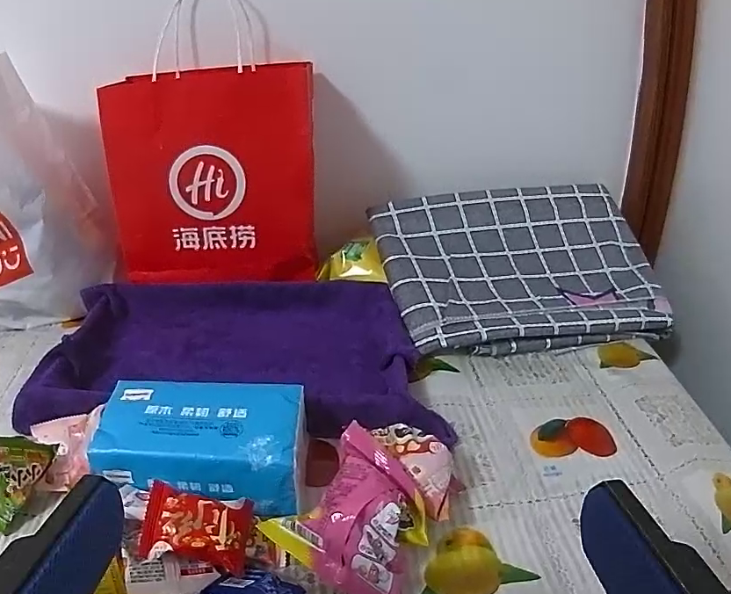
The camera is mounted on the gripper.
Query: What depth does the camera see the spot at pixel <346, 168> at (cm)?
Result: 67.5
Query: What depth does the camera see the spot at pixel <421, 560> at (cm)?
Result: 33.2
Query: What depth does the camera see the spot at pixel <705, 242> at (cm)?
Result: 60.8
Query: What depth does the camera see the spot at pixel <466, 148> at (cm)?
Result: 67.8
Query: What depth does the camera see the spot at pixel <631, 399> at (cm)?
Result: 48.1
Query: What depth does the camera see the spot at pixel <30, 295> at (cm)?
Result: 54.5
